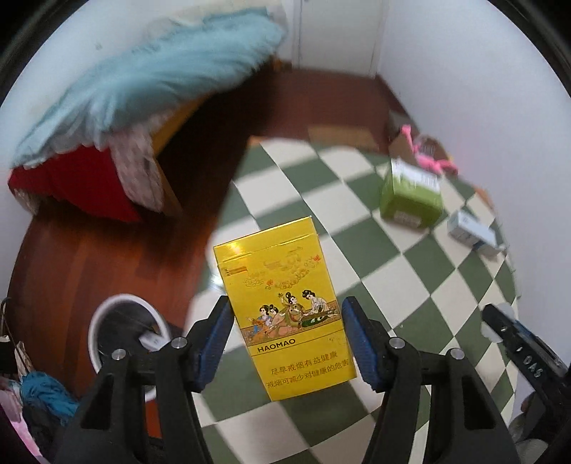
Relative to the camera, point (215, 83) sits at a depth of 55.1 cm.
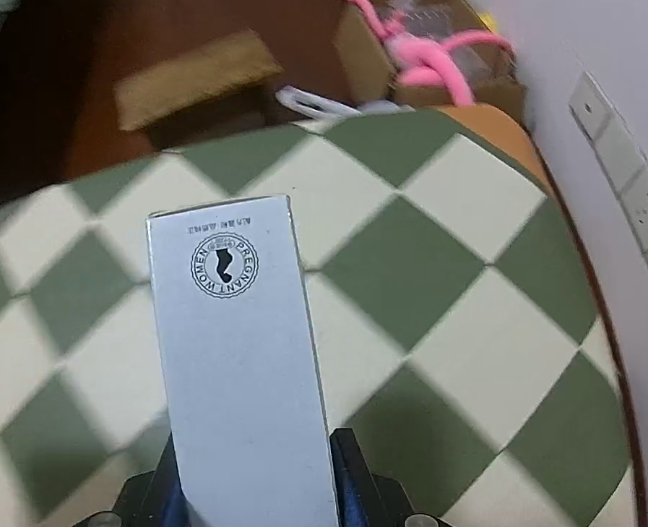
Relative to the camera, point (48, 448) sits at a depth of 22.5 cm.
